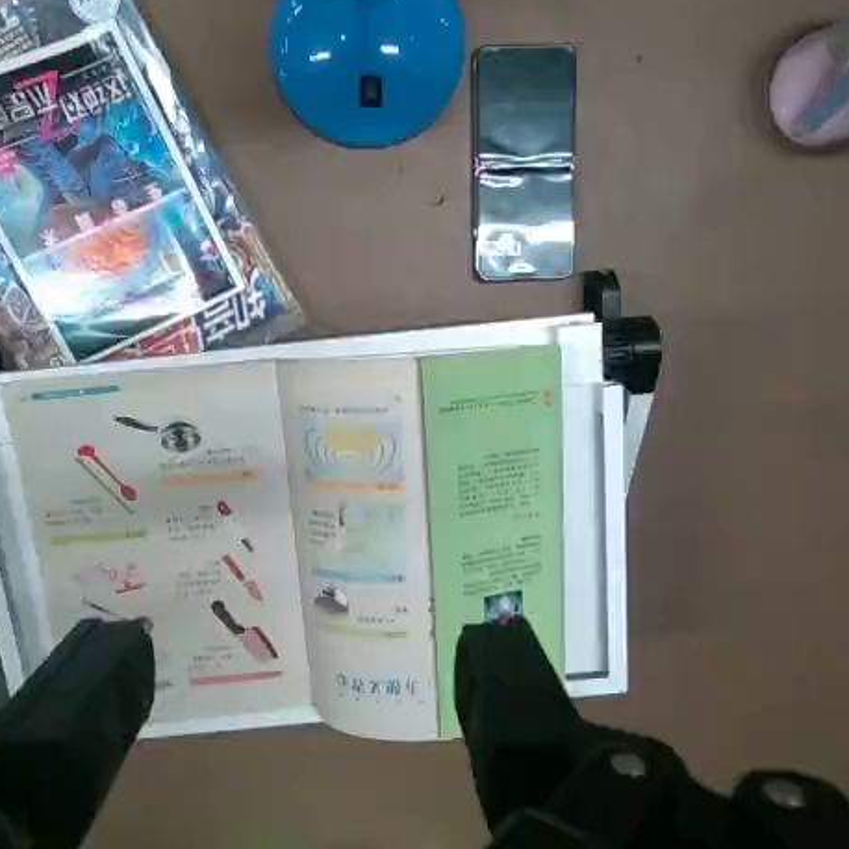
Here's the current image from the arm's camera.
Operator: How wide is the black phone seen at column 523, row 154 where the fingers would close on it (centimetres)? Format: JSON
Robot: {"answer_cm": 7.6}
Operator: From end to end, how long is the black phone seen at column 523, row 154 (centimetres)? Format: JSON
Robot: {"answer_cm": 16.6}
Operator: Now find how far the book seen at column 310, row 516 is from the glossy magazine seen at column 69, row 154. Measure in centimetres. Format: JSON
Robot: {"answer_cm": 30.8}
